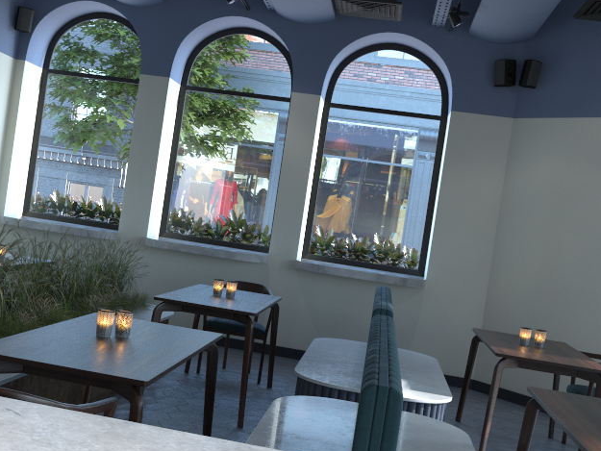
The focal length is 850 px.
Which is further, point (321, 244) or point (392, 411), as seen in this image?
point (321, 244)

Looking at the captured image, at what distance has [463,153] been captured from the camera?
853cm

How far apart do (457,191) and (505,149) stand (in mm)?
612

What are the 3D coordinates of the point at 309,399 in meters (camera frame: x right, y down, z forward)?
(0.05, 0.94, 4.60)

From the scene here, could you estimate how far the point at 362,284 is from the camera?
339 inches

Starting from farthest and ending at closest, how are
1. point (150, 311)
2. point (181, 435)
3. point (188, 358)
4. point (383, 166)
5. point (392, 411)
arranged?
1. point (383, 166)
2. point (150, 311)
3. point (188, 358)
4. point (392, 411)
5. point (181, 435)

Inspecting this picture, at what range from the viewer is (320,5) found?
801 cm

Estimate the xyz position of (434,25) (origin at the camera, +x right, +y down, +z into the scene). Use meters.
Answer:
(1.31, -1.97, 8.53)

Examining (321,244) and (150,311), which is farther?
(321,244)

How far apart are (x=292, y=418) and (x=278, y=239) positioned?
4.67 metres

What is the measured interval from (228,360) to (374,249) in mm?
2093

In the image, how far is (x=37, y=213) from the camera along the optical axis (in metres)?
9.44

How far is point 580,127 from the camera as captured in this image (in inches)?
312

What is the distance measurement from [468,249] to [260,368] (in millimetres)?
2625

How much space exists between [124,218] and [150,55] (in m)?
1.73

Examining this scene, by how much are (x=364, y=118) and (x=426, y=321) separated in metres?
2.23

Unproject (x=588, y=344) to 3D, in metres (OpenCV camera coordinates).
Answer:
(2.49, 1.04, 7.62)

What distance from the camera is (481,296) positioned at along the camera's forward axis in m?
8.50

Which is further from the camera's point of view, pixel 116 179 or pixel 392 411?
pixel 116 179

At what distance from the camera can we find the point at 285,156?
28.6 ft

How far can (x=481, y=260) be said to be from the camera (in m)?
8.51

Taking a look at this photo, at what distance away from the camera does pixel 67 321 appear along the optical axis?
13.2 ft

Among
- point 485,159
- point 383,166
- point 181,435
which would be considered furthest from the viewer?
point 383,166
